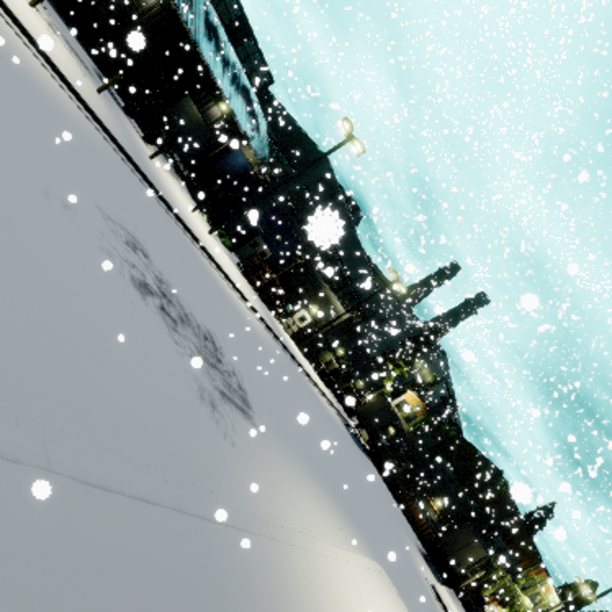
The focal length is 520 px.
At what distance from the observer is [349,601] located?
405 inches

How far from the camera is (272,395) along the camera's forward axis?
18693 mm

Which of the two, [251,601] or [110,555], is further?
[251,601]

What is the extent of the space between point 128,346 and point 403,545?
26.6m

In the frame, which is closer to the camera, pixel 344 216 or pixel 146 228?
pixel 146 228

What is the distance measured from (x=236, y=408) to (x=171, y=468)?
556 centimetres

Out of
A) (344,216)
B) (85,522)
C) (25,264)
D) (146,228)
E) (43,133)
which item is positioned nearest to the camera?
(85,522)

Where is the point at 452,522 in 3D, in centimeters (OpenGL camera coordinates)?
(1446, -2176, -5188)

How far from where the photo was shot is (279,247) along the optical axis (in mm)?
45722

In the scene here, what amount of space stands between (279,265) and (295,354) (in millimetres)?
11682

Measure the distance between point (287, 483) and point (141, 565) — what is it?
8.54 metres

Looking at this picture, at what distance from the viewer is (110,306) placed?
28.1 feet

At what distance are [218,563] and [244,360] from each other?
466 inches

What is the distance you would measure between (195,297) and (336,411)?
29.9 m

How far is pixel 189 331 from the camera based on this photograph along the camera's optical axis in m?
12.7

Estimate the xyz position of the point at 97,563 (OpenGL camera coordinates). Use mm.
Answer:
(-1640, -2020, -3889)

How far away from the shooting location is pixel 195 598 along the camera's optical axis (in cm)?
494

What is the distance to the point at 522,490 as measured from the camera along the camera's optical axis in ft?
13.7

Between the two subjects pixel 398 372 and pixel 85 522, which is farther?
pixel 398 372

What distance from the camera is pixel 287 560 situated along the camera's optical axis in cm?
823

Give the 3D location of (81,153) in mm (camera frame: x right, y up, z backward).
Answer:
(-5885, 3940, -13568)

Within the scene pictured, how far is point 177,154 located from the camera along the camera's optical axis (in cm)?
4351

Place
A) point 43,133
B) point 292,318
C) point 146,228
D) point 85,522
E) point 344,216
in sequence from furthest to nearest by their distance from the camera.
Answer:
point 344,216 > point 292,318 > point 146,228 > point 43,133 > point 85,522
